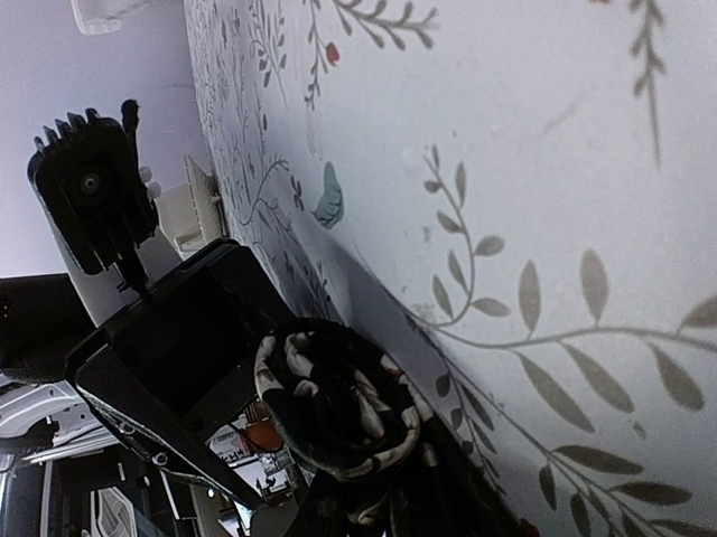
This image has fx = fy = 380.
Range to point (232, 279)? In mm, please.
143 millimeters

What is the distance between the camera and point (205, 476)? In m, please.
0.094 meters

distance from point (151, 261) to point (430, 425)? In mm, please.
146 millimeters

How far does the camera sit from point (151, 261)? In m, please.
0.161 meters

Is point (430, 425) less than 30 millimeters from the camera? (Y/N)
N

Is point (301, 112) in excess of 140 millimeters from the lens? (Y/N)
N

